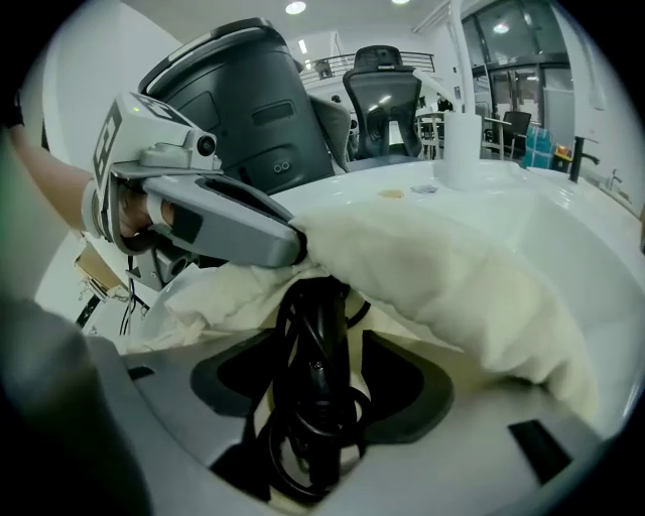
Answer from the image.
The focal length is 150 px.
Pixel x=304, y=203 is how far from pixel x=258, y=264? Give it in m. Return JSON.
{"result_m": 0.191}
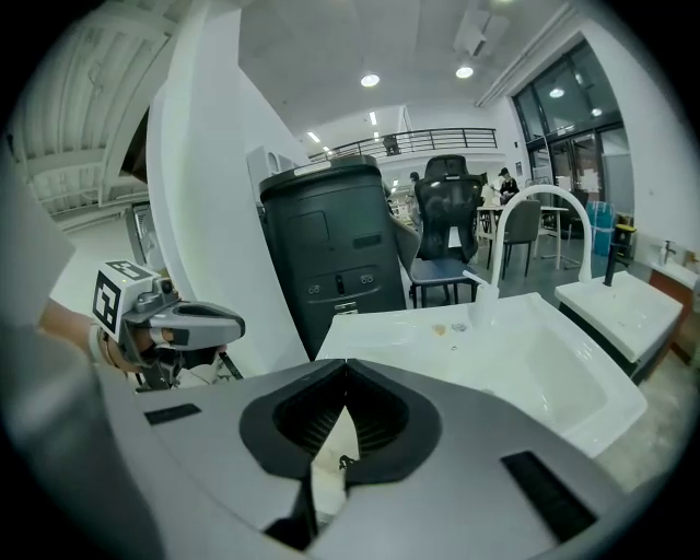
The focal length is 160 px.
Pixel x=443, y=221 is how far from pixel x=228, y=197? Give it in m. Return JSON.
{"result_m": 1.281}
